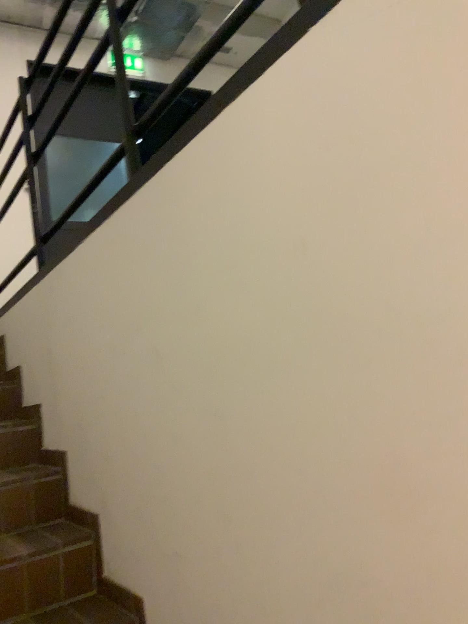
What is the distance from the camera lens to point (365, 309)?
77 cm

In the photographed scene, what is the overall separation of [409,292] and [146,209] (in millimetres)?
863

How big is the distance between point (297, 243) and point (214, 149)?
1.12 ft

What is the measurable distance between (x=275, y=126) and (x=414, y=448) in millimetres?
585

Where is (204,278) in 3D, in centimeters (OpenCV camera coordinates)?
(-6, -6, 113)

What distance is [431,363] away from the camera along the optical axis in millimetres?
680

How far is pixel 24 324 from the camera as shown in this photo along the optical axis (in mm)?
2434

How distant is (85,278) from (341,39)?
1203 mm

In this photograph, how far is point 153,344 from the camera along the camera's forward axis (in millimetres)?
1350

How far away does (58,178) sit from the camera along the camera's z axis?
14.7 ft

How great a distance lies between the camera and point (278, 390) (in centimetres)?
94

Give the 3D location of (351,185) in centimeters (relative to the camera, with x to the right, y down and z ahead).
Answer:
(18, -18, 79)

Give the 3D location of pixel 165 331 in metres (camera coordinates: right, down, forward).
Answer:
(-0.17, 0.07, 1.29)

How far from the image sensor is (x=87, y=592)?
160 centimetres

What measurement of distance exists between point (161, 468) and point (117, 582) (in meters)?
0.52

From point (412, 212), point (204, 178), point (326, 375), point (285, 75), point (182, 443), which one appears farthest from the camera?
point (182, 443)

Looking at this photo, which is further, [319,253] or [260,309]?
[260,309]

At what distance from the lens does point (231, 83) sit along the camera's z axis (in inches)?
40.7

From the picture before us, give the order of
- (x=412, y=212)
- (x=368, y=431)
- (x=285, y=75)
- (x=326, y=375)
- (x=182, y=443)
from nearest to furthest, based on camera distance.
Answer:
(x=412, y=212) < (x=368, y=431) < (x=326, y=375) < (x=285, y=75) < (x=182, y=443)

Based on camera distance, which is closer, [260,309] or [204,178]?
[260,309]

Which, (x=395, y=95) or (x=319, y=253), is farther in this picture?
(x=319, y=253)

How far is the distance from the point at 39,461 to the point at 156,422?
94cm

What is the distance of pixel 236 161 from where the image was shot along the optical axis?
3.38ft
